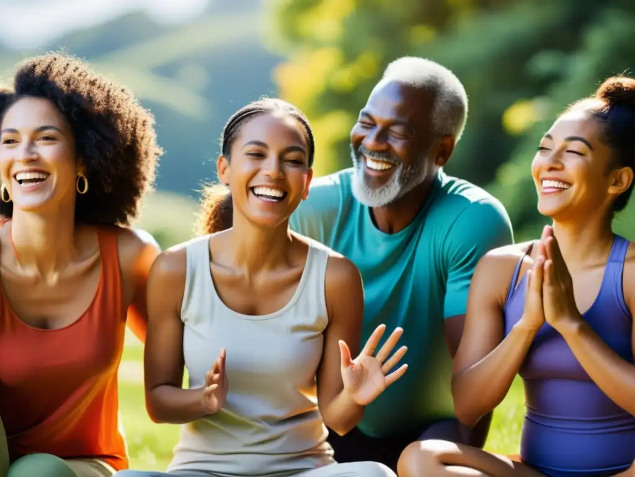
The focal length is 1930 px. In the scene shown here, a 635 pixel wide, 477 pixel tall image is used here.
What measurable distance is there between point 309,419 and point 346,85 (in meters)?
14.5

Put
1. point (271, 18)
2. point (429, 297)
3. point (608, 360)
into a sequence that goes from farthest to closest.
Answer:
point (271, 18) → point (429, 297) → point (608, 360)

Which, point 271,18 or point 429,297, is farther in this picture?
point 271,18

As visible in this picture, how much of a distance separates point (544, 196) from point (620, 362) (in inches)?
25.7

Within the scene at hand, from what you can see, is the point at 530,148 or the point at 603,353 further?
the point at 530,148

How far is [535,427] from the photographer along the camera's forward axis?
20.4ft

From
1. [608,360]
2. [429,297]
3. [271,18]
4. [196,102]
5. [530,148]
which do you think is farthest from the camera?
[196,102]

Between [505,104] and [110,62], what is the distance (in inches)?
639

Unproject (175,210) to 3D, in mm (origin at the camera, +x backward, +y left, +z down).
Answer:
(-26234, 1930, -384)

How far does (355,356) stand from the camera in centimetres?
630

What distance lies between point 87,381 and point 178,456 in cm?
54

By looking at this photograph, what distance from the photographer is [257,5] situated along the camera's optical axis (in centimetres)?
3416

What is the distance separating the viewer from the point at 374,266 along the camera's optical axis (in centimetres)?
780

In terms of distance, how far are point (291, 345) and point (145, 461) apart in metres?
3.64

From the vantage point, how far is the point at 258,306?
6238mm

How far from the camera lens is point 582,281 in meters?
6.20

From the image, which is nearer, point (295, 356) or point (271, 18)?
point (295, 356)

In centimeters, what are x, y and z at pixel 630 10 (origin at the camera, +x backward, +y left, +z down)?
(-1841, -299, -218)

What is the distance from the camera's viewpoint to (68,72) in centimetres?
666

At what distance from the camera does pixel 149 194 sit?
7.52 m

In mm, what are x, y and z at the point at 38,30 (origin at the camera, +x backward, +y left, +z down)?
(-32687, 4731, -3521)

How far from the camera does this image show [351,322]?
6254 millimetres

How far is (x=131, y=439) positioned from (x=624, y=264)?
17.7ft
